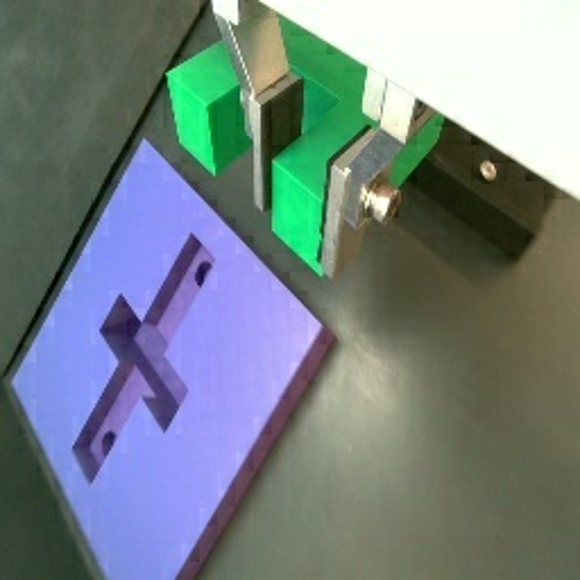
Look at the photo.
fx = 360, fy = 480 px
(1) What's nearer the camera in this picture, the spot at pixel (211,80) or the spot at pixel (406,359)?
Solution: the spot at pixel (211,80)
(2) please estimate depth for the spot at pixel (103,340)
A rough figure will do.
Solution: 324 mm
(3) How far away from the viewer does the spot at pixel (563,508) sit? A rough figure will do.
Solution: 237 mm
(4) What's the camera depth reading for the spot at pixel (415,239)? A rough figure will do.
Solution: 298 mm
